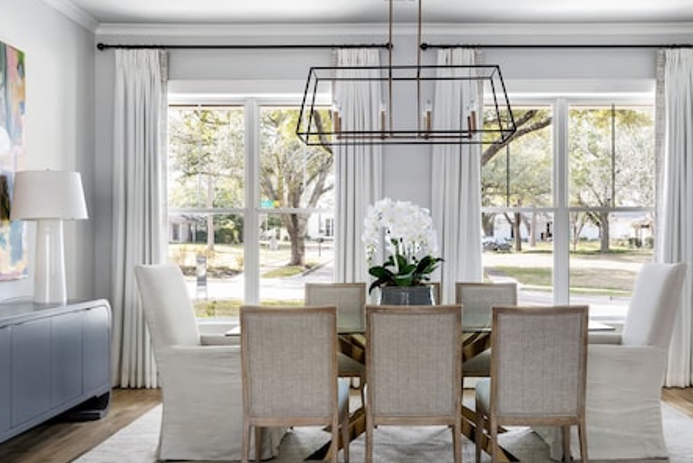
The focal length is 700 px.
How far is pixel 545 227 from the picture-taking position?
220 inches

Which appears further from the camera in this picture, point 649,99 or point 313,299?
point 649,99

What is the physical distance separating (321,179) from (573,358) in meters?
3.23

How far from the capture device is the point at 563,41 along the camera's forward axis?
5.46 m

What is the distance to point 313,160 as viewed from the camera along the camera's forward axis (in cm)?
577

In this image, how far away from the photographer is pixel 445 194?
538cm

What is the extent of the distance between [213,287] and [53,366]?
6.40 feet

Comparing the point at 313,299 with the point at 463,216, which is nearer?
the point at 313,299

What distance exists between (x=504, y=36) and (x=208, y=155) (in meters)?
2.56

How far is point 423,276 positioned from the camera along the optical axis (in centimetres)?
367

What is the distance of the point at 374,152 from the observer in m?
5.43

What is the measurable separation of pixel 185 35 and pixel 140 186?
49.4 inches

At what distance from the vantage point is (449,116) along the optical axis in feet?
17.9

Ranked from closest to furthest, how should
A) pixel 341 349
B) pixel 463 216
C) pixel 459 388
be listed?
pixel 459 388, pixel 341 349, pixel 463 216

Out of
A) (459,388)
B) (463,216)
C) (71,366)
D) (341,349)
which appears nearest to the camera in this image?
(459,388)

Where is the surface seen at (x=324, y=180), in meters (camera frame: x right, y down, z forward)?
(-0.17, -0.41, 5.76)

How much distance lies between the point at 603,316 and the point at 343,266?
214 centimetres

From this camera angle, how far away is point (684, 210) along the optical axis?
5.21 metres

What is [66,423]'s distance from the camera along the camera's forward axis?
454 centimetres

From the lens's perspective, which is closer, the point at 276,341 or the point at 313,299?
the point at 276,341

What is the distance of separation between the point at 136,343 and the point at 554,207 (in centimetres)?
346

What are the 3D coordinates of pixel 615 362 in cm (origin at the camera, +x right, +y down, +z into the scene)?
(133, 65, 338)

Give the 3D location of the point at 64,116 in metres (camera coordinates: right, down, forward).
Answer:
(-2.01, -0.83, 5.27)
